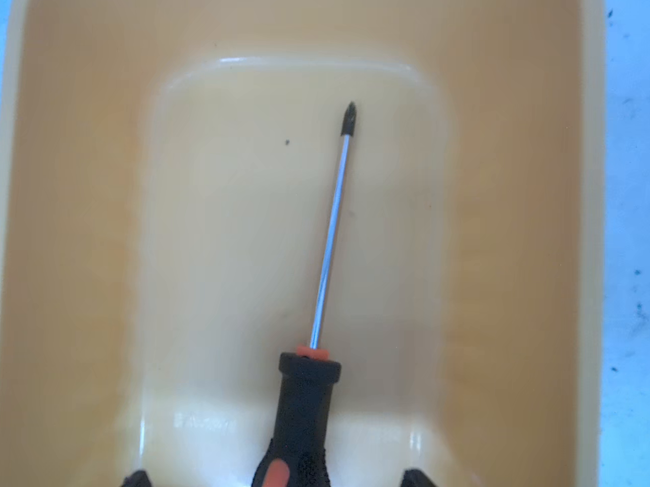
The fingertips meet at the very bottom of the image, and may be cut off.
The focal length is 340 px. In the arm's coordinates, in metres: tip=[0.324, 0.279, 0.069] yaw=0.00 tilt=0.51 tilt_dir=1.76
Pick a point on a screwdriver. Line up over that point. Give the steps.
Screwdriver: at (305, 421)
Going straight down, the gripper lands at: (291, 426)
Gap right in the image ~ 0.006 m
Gap up in the image ~ 0.002 m
Image right, in the arm's axes = (cos(yaw), sin(yaw)) = (cos(0.00), sin(0.00)) = (1.000, 0.000)
Image up, in the arm's axes = (-sin(yaw), cos(yaw)) = (0.000, 1.000)
Move = gap right * image right + gap up * image up = 0.006 * (1.000, 0.000) + 0.002 * (0.000, 1.000) = (0.006, 0.002) m
Target = tip + move = (0.324, 0.279) + (0.006, 0.002) = (0.330, 0.281) m
Length of the move = sqrt(0.006**2 + 0.002**2) = 0.006 m
Lined up to begin with (within 0.02 m)? 0.006 < 0.02, so yes
